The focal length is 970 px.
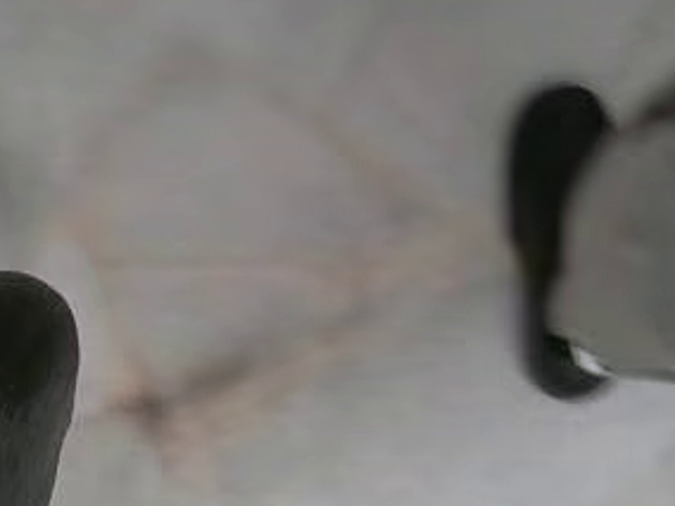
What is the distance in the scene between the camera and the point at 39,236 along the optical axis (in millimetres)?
604

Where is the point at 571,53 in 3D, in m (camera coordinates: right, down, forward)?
(0.139, -0.118, 0.577)

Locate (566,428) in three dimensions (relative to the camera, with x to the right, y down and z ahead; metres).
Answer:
(0.143, 0.110, 0.603)

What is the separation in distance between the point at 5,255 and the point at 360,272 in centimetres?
22.4

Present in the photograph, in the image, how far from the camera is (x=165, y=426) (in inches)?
24.16

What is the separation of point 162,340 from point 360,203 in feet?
0.50

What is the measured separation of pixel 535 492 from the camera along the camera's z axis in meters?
0.61

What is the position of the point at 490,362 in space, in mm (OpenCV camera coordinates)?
(95, 68, 599)

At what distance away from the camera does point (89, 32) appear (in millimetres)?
587

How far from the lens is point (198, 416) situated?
612 mm

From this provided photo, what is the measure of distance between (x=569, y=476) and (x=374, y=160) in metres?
0.23

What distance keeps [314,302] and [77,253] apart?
0.501 ft

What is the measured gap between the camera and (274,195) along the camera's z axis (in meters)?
0.59

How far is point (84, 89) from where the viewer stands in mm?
591

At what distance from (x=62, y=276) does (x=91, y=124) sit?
3.84 inches

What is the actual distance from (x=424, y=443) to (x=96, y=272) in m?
0.23

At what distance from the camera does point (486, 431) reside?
605 millimetres

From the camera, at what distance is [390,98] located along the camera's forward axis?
0.58 metres
